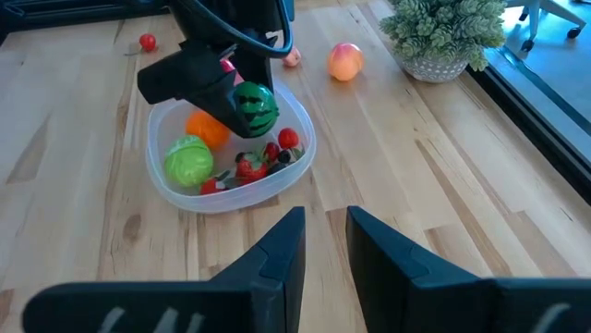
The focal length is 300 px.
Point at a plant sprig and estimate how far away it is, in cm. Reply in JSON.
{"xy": [443, 33], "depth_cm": 35.1}
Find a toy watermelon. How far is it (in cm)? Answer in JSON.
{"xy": [254, 109], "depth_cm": 26.4}
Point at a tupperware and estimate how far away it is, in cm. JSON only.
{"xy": [175, 189], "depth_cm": 30.7}
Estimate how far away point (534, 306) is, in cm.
3.6
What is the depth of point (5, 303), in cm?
26.3
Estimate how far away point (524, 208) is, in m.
0.319
